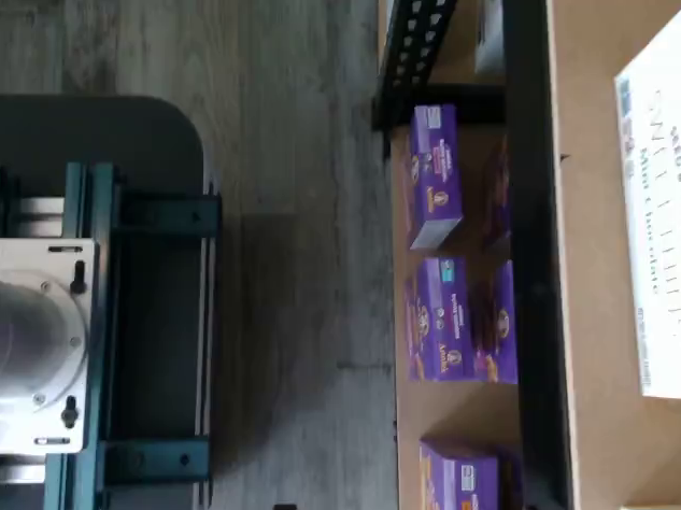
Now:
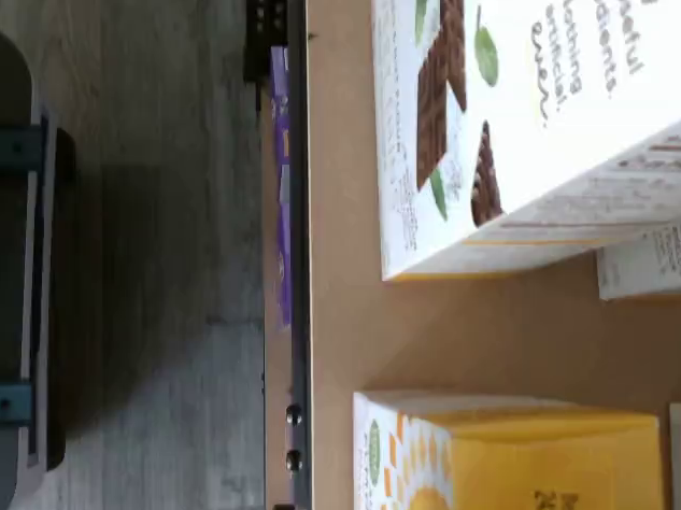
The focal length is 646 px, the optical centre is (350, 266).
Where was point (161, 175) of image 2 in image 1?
[295, 225]
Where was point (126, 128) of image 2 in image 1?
[262, 181]
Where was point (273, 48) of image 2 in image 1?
[419, 108]
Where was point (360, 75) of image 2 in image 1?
[611, 192]
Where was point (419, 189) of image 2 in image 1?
out of view
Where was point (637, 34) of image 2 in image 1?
out of view
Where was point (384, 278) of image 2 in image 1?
[645, 392]
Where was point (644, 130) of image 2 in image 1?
out of view
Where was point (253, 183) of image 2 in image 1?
[380, 231]
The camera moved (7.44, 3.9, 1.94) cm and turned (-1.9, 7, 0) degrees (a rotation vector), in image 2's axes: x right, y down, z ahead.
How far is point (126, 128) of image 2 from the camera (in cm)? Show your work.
Same point in image 1: (262, 181)
Lens distortion: small
Corrected for the turn = (262, 181) rotated by (1.9, -7, 0) degrees = (179, 157)
Parallax in x = 179 - 126 = 53 px
Pixels from centre = 179 - 350 = -171 px
Depth = (focal length · move right - pixels from centre · move ahead) / parallax = (646 · 7.44 - (-171) · 1.94) / 53 = (4806.24 - (-331.74)) / 53 = 5137.98 / 53 = 96.9 cm
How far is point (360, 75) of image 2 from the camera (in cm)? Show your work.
Same point in image 1: (611, 192)
Lens distortion: small
Corrected for the turn = (611, 192) rotated by (1.9, -7, 0) degrees = (524, 174)
Parallax in x = 524 - 360 = 164 px
Pixels from centre = 524 - 350 = 174 px
Depth = (focal length · move right - pixels from centre · move ahead) / parallax = (646 · 7.44 - 174 · 1.94) / 164 = (4806.24 - 337.56) / 164 = 4468.68 / 164 = 27.2 cm
